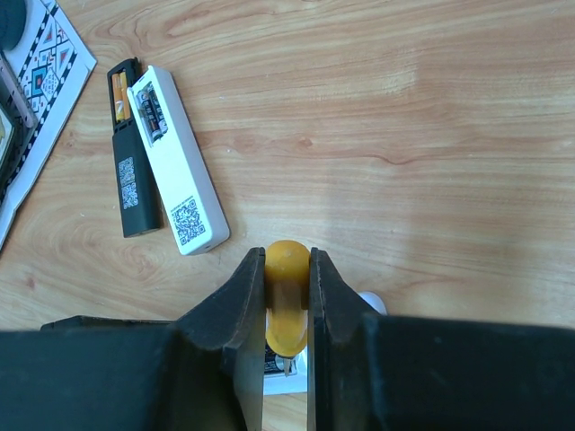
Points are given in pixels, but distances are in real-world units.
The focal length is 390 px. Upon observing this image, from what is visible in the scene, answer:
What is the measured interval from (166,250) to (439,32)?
0.802 feet

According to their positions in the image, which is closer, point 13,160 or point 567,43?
point 567,43

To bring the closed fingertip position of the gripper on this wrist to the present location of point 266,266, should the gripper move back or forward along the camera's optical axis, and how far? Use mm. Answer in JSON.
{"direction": "back", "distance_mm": 24}

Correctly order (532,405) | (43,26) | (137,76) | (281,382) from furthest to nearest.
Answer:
(43,26), (137,76), (281,382), (532,405)

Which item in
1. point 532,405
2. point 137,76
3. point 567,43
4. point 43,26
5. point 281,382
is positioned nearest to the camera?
point 532,405

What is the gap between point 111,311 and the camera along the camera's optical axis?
0.349m

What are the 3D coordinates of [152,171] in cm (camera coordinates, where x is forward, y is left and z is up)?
(31.5, 11.1, 3.6)

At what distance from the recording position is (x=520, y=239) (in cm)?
18.3

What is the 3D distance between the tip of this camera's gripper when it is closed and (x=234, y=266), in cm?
13.1

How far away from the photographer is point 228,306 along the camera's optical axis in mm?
89

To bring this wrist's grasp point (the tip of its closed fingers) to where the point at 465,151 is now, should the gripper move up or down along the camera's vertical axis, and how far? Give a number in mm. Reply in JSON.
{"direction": "up", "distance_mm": 50}

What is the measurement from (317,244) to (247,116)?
104mm

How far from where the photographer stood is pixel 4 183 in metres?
0.458

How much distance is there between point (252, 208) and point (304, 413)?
13.7 centimetres

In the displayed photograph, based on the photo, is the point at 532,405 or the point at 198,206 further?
the point at 198,206

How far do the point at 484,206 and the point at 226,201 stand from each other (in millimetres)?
167

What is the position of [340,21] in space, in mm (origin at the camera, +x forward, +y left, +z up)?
(234, -32, 119)

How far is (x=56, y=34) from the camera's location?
40.6 cm

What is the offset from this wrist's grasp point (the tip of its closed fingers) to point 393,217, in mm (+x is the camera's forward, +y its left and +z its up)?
(66, -66, 16)

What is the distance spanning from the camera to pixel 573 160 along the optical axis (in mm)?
173

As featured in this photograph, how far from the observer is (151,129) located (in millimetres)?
295

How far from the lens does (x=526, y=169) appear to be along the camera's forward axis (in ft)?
0.599

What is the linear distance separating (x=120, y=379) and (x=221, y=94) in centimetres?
27.5

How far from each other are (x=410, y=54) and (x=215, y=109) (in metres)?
0.143

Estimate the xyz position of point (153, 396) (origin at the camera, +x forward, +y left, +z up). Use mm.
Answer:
(35, 12, -16)

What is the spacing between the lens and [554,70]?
0.581 ft

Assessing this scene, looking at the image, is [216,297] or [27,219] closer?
[216,297]
